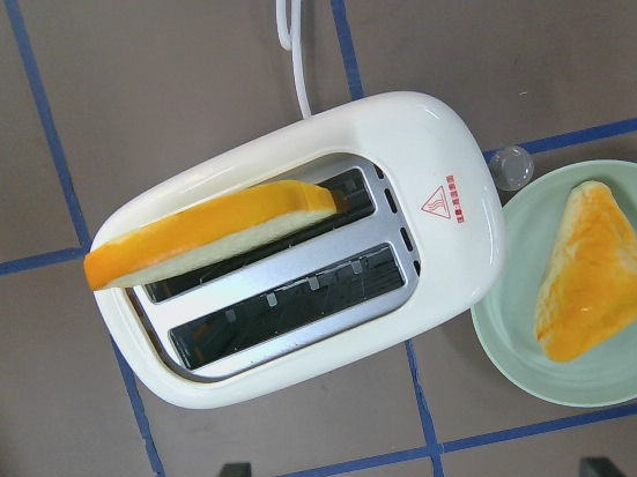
If every pixel's y is replaced by the image height minus y, which side of the red warning triangle at (437, 207) does the toaster at (173, 334) land on, left or right?
(A) left
(B) right
(A)
Which has less clearance from the photo's top edge, the toaster at (173, 334) or the red warning triangle at (437, 207)?
(A) the red warning triangle
(B) the toaster
(A)
If a plate must go to the left of both the toaster at (173, 334) and the red warning triangle at (437, 207) in the image, which one must it go beside, the red warning triangle at (437, 207) or the toaster at (173, 334)?
(A) the red warning triangle
(B) the toaster
(B)
